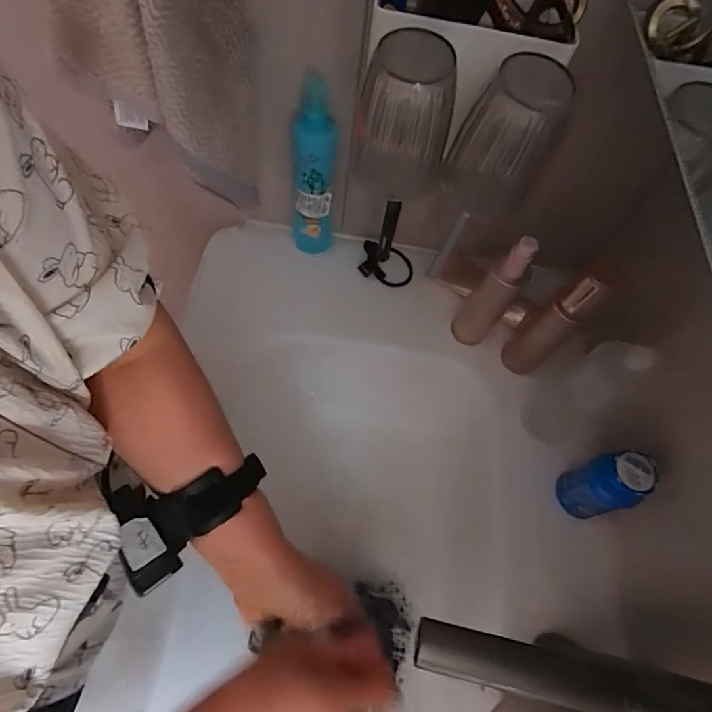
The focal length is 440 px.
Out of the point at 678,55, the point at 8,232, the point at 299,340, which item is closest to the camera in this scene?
the point at 8,232

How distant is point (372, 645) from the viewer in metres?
0.321

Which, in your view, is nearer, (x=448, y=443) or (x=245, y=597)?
(x=245, y=597)

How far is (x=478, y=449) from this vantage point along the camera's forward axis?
0.503m

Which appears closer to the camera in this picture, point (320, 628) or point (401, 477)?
point (320, 628)

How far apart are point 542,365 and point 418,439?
16.3 centimetres

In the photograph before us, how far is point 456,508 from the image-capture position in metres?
0.499

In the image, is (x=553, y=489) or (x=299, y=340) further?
(x=299, y=340)

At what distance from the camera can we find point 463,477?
0.503 meters

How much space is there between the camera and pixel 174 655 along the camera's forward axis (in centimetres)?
37.5

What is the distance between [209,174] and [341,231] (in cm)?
21.8

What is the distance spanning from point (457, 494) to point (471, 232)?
0.319 metres

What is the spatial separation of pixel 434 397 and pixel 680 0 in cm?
38.6

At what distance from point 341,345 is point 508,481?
243 mm

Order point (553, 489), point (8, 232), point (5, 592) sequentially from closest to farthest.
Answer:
point (8, 232) < point (5, 592) < point (553, 489)

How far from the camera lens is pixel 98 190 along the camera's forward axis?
0.883 feet

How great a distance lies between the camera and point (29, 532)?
212 mm

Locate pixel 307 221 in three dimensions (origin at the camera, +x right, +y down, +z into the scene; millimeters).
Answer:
(-57, -157, 517)

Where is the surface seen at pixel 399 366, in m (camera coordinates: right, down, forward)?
(0.052, 0.013, 0.529)

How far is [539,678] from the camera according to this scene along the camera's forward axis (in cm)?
28.7

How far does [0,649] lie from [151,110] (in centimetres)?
37.1

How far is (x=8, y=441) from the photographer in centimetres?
20.1

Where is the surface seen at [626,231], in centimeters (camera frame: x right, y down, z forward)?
(28.3, -13.0, 46.5)
